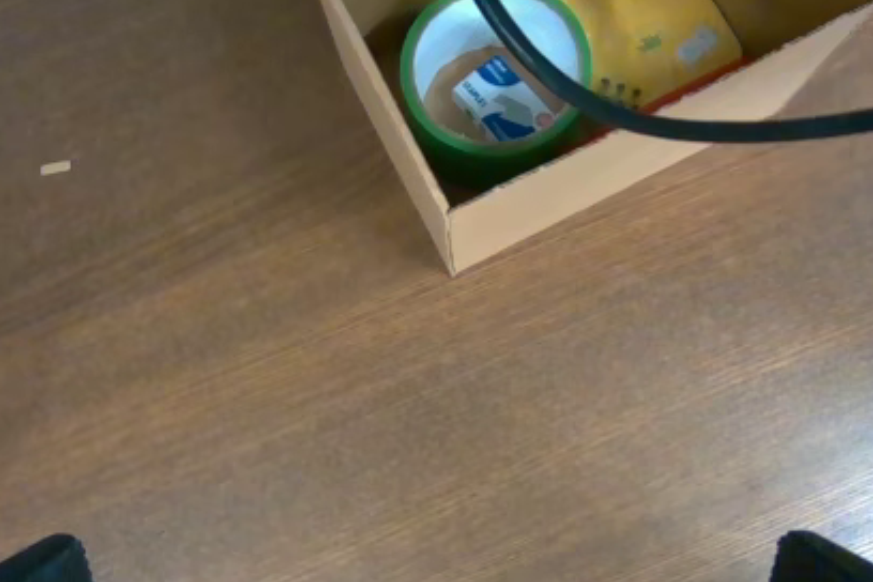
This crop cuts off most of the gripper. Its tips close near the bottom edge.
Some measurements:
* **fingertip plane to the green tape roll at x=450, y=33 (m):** 0.312
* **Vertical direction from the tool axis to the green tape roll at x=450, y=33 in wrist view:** up
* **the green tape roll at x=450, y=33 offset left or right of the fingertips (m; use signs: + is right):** 0.005
